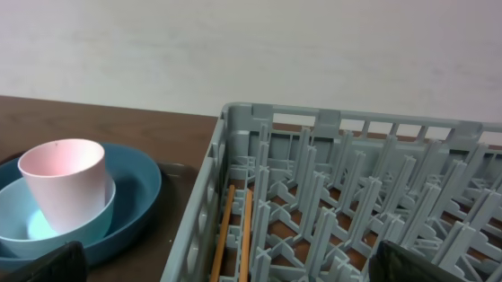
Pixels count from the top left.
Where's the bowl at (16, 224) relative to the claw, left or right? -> left
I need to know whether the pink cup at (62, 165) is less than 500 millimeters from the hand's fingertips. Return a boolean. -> true
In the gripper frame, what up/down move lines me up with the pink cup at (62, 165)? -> down 62 millimeters
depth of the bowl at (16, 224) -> 291 millimeters
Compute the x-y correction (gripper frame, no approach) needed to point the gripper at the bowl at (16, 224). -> left 211 millimeters, down 108 millimeters
